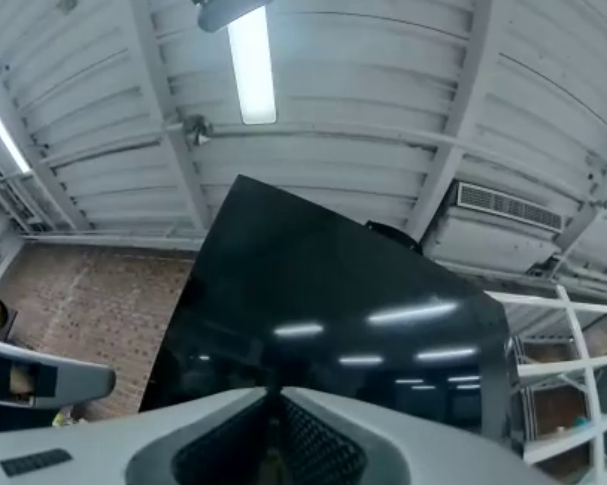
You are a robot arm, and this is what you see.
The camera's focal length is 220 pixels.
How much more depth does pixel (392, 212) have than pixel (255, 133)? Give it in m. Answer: about 0.37 meters
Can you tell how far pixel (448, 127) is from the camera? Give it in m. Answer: about 1.43 meters
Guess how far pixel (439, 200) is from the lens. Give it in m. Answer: about 1.65 meters
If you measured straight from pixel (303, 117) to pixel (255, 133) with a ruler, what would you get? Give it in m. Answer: about 0.38 meters
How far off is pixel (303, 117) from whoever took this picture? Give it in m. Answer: about 1.55 meters
